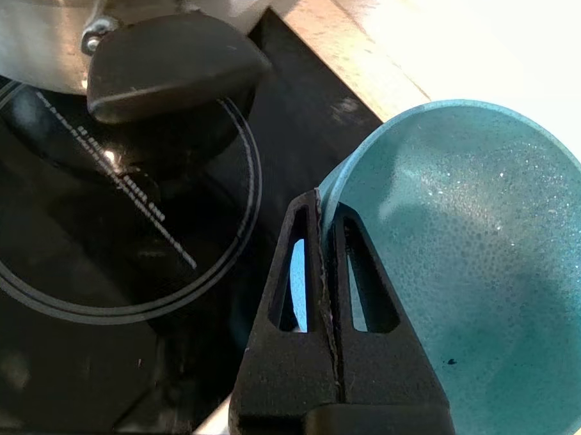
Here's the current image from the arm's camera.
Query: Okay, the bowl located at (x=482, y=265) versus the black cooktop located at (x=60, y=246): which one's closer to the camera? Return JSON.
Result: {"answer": "bowl"}
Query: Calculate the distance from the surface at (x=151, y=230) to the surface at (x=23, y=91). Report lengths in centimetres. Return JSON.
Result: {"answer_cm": 13.8}
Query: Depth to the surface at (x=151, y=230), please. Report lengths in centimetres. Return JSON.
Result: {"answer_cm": 28.1}
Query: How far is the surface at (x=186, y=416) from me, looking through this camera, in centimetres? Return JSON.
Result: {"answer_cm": 24.9}
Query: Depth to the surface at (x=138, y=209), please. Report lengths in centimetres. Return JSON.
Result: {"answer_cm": 28.3}
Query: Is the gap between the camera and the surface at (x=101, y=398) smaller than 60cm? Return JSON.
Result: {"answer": true}
